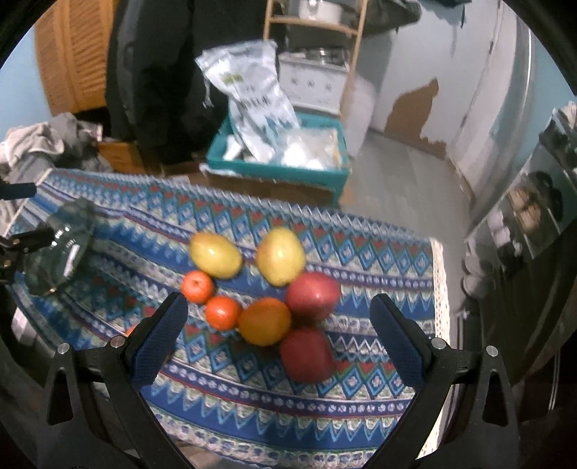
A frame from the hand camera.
Would a robot that picked up the orange at (265, 323) and carried it to the teal bin at (333, 179) need to move it farther from the camera or closer to the camera?
farther
Which direction on screen, down or up, brings the apple at (313, 295) to the teal bin at (333, 179)?
up
In image coordinates, must the teal bin at (333, 179) move up or down to reach the orange at (265, 323)?
down
If the robot picked up the apple at (313, 295) and carried it to the teal bin at (333, 179), would that object end up farther from the camera or closer to it than where it started?
farther
Do you think the apple at (313, 295) is narrow enough for the gripper fingers if they open to 5 in? Yes or no?
Yes
